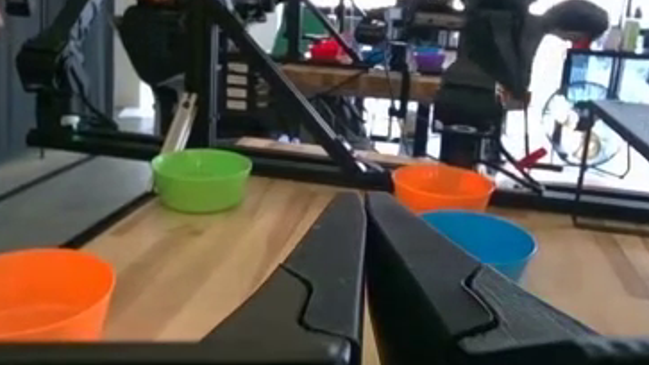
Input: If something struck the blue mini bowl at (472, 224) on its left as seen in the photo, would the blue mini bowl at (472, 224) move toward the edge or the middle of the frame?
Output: The edge
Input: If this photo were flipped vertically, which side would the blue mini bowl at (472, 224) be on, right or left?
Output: Right
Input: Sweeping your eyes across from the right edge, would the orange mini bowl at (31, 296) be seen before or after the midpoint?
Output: After
